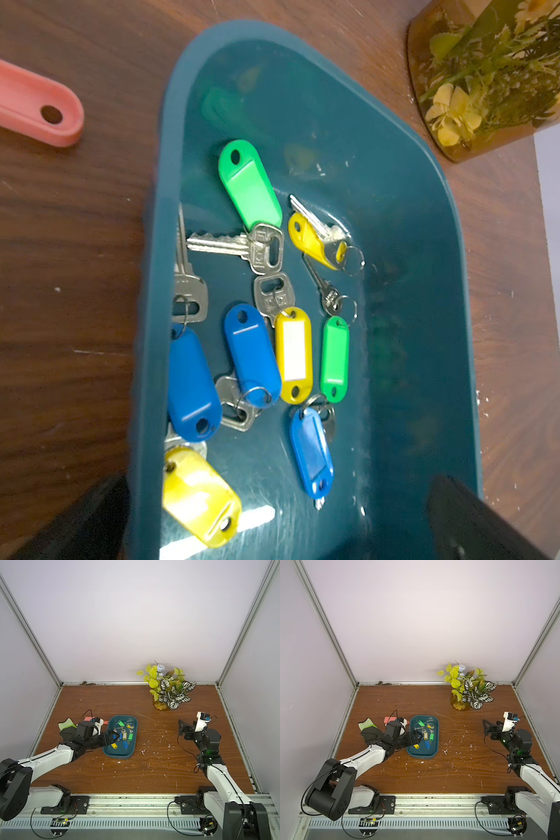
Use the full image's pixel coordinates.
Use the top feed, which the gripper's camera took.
How wide does the keys located at (260, 349) measure, in mm? Leave out the unit.
21
between the keys located at (260, 349) and the box located at (395, 218) which is further from camera
box
